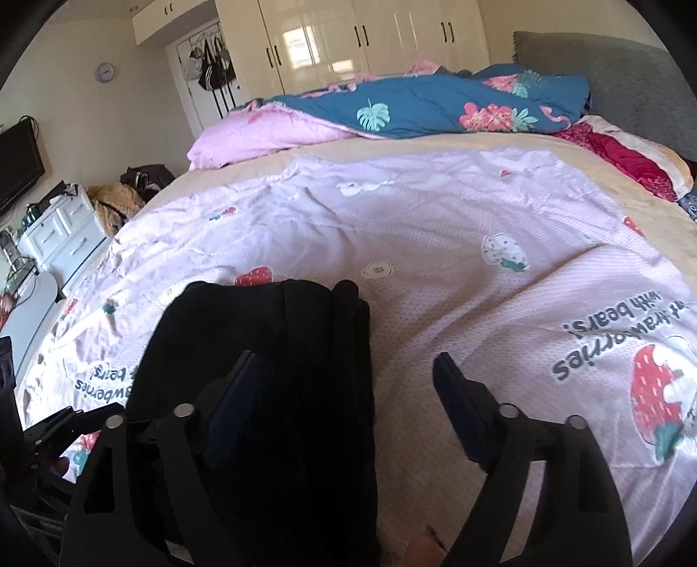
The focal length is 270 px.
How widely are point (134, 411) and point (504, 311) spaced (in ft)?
1.060

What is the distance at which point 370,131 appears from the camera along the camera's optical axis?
0.752m

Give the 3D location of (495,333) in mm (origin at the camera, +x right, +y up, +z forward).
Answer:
(121, -38, 191)

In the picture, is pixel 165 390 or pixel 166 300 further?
pixel 166 300

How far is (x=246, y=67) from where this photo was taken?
1.705 metres

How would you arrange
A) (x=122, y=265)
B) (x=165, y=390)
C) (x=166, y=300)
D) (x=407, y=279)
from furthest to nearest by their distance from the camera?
1. (x=122, y=265)
2. (x=166, y=300)
3. (x=407, y=279)
4. (x=165, y=390)

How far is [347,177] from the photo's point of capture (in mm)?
466

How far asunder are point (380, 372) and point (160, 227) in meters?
0.616

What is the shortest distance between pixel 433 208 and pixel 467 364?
232 millimetres

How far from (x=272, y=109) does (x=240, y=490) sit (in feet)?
3.926

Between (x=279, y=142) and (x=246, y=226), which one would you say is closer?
(x=246, y=226)

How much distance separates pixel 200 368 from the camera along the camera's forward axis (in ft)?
0.585

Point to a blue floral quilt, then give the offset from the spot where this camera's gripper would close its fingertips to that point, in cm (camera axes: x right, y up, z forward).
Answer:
(436, 105), offset (27.2, 59.0, 51.7)

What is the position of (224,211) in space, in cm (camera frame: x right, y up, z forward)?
(-25.1, 15.4, 49.4)

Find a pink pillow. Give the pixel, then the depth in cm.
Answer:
[262, 135], 90.0 cm

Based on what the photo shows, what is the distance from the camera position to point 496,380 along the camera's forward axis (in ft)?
0.544

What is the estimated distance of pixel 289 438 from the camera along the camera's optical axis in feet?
0.420

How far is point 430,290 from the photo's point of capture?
0.787ft

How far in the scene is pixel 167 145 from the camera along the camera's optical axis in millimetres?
2102
